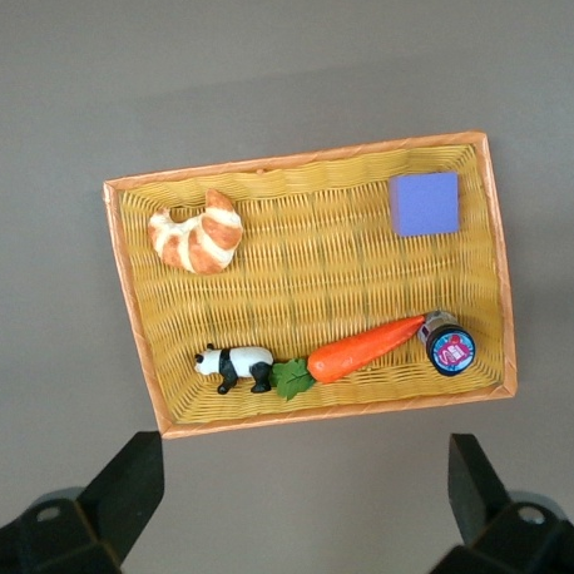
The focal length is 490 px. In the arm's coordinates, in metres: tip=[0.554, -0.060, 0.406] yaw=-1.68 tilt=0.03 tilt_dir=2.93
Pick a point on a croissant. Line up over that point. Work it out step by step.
Croissant: at (199, 245)
Where the gripper would land: (328, 292)
Gap right in the picture ≈ -0.133 m
Gap up in the picture ≈ 0.060 m
Picture right, in the arm's axes = (cos(yaw), sin(yaw)) = (cos(-1.68), sin(-1.68)) = (-0.109, -0.994)
Picture up, in the arm's axes = (-sin(yaw), cos(yaw)) = (0.994, -0.109)
Move = gap right · picture right + gap up · picture up = -0.133 · (-0.109, -0.994) + 0.060 · (0.994, -0.109) = (0.074, 0.126) m
New position = tip + move = (0.554, -0.060) + (0.074, 0.126) = (0.628, 0.066) m
Length of the move = √(0.074² + 0.126²) = 0.146 m
Already lined up (within 0.02 m)? 0.146 ≥ 0.02, so no
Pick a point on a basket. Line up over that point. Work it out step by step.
Basket: at (322, 272)
Where the gripper would land: (328, 292)
Gap right in the picture ≈ -0.007 m
Gap up in the picture ≈ 0.023 m
Picture right, in the arm's axes = (cos(yaw), sin(yaw)) = (cos(-1.68), sin(-1.68)) = (-0.109, -0.994)
Picture up, in the arm's axes = (-sin(yaw), cos(yaw)) = (0.994, -0.109)
Move = gap right · picture right + gap up · picture up = -0.007 · (-0.109, -0.994) + 0.023 · (0.994, -0.109) = (0.024, 0.004) m
New position = tip + move = (0.554, -0.060) + (0.024, 0.004) = (0.578, -0.056) m
Length of the move = √(0.024² + 0.004²) = 0.024 m
Already lined up (within 0.02 m)? 0.024 ≥ 0.02, so no
